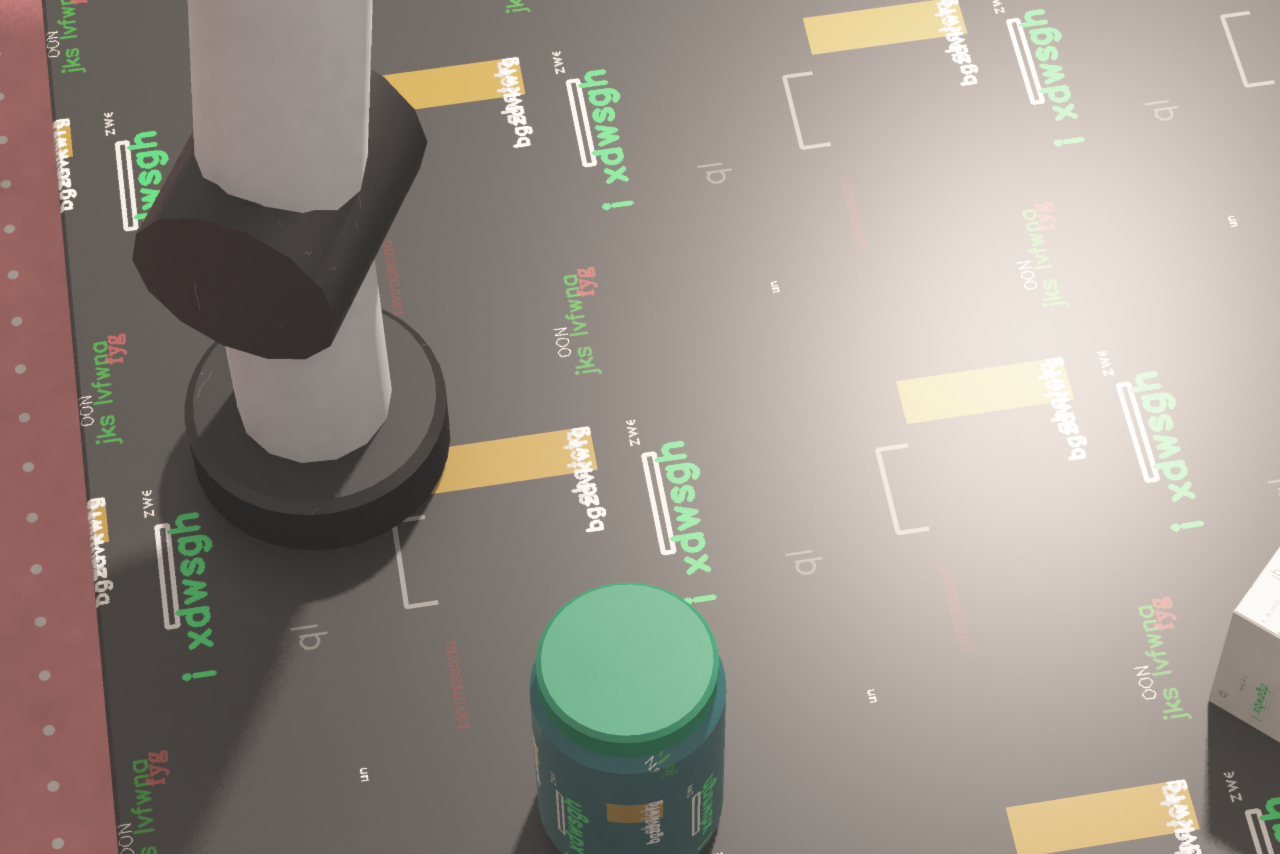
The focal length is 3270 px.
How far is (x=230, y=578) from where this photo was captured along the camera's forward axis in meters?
1.316

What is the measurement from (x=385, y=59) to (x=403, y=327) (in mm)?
176

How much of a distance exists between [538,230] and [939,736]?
0.967 ft

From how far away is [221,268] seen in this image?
3.870ft

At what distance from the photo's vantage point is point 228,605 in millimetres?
1310

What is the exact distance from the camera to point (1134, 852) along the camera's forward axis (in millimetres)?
1246

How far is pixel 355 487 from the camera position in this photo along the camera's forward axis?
4.260ft

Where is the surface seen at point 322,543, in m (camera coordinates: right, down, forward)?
(-0.128, 0.047, 1.315)

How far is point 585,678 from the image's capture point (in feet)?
3.808

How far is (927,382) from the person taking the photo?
1.366 m

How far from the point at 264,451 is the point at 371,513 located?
5.0 centimetres

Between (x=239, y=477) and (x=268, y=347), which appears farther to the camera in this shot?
(x=239, y=477)

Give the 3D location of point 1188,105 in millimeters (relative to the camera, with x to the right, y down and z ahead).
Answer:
(243, -142, 1446)

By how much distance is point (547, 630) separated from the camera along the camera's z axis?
3.845 feet

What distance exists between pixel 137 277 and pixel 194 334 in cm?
4.0

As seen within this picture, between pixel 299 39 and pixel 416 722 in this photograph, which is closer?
pixel 299 39

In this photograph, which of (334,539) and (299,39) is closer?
(299,39)
